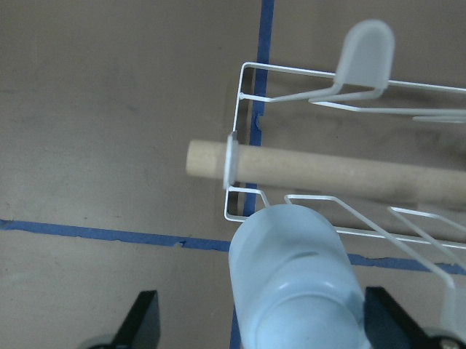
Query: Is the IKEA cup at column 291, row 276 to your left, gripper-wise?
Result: no
